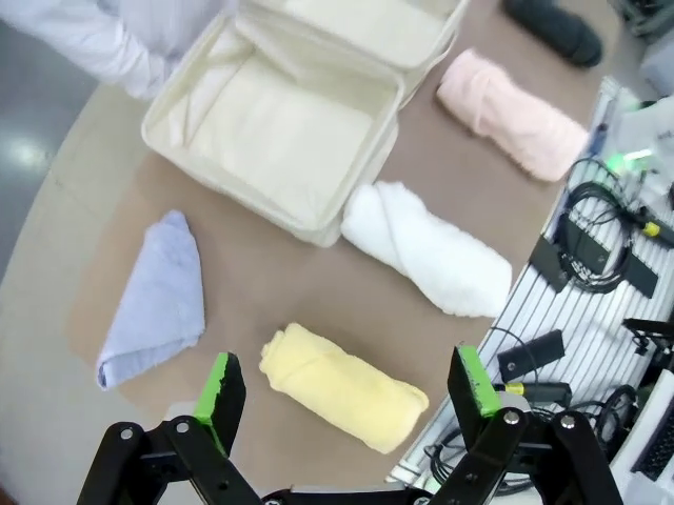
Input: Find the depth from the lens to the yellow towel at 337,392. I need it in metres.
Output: 0.471
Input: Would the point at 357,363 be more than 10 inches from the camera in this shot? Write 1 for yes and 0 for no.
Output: 1
